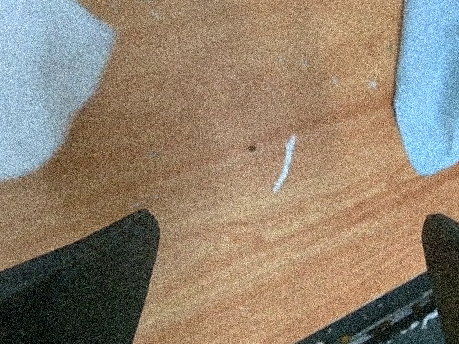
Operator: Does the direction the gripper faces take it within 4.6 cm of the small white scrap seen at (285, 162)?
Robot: No.
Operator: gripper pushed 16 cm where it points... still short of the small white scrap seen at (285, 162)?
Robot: No.
